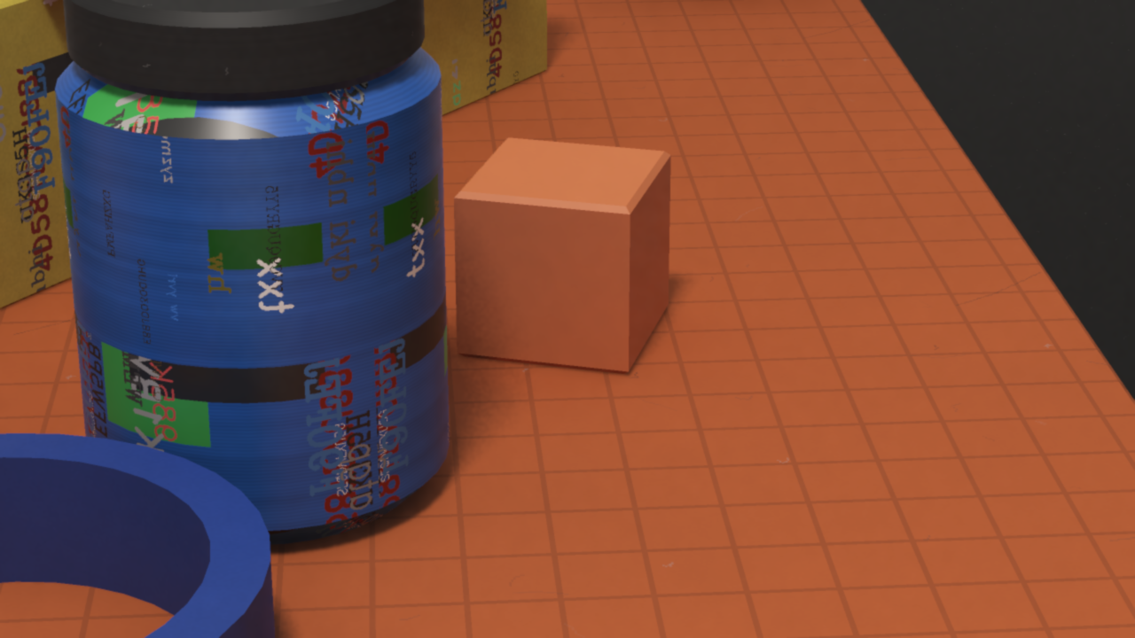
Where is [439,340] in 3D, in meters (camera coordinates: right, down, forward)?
(-0.023, 0.004, 0.437)

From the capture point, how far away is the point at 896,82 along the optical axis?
67.8 centimetres

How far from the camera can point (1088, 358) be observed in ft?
1.656

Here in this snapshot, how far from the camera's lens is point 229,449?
1.366 feet

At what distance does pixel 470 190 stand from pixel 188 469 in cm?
11.0

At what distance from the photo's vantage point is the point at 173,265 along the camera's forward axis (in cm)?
40.4

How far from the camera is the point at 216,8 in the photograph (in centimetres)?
39.3

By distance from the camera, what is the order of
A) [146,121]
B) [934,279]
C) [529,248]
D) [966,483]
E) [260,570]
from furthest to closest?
[934,279] → [529,248] → [966,483] → [146,121] → [260,570]

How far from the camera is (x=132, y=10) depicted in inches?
15.51

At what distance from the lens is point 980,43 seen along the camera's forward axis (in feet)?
9.461

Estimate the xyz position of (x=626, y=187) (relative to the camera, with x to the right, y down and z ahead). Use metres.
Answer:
(0.012, -0.027, 0.493)

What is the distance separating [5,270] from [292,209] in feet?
0.485

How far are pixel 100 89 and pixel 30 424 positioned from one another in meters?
0.096

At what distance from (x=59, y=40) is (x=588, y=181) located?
12.2 cm

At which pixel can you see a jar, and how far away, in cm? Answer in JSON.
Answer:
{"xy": [262, 245], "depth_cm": 40.2}

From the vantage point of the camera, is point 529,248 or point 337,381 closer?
point 337,381

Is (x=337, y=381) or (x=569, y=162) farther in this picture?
(x=569, y=162)

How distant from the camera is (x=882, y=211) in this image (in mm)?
584
